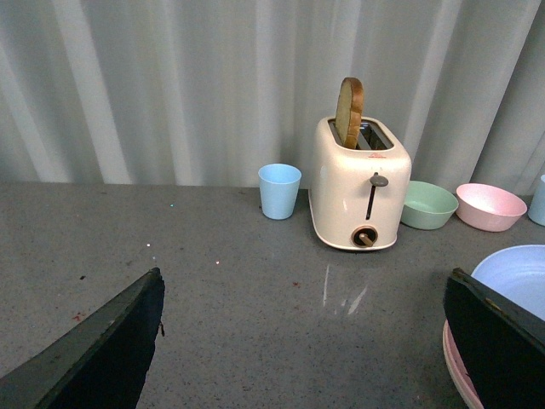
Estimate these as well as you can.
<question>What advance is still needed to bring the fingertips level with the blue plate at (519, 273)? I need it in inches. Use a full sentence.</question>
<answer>Looking down the gripper's axis, the fingertips are behind the blue plate at (519, 273) by 9.4 in.</answer>
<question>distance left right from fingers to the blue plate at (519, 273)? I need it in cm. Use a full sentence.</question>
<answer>To line the gripper up with the blue plate at (519, 273), it needs to move 29.3 cm to the right.</answer>
